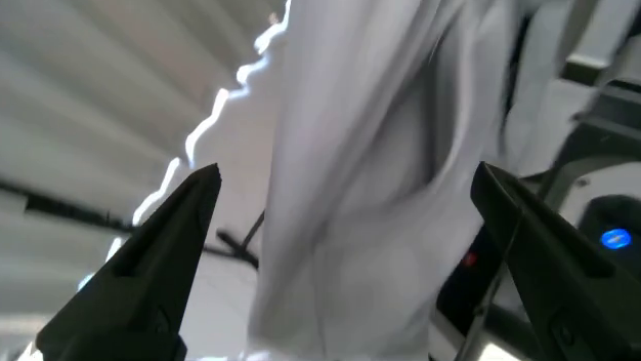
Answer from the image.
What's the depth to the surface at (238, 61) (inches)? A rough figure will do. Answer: Somewhere near 59 in.
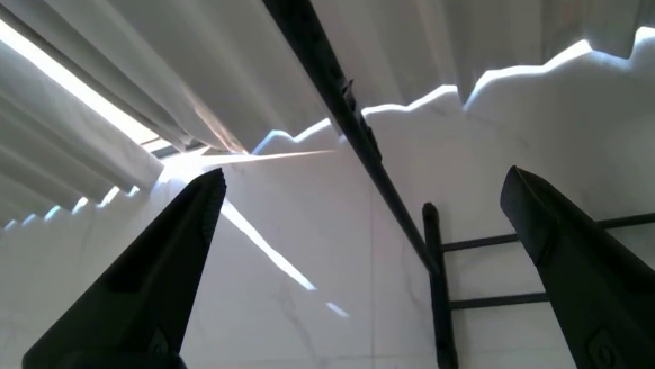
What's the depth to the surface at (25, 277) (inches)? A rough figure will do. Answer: Somewhere near 64 in.
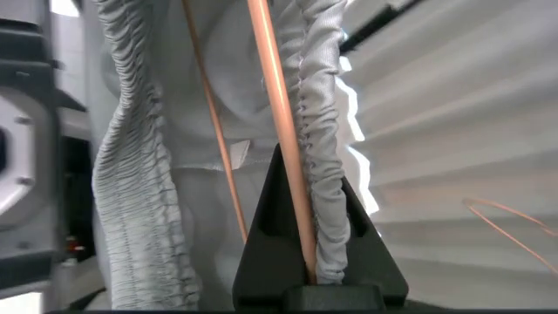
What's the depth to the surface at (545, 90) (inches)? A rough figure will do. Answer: Somewhere near 36 in.
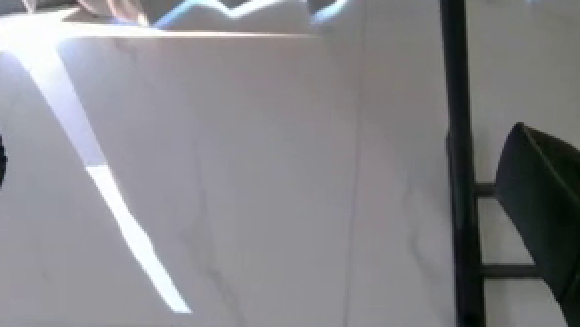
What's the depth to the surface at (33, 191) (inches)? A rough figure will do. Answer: Somewhere near 49 in.
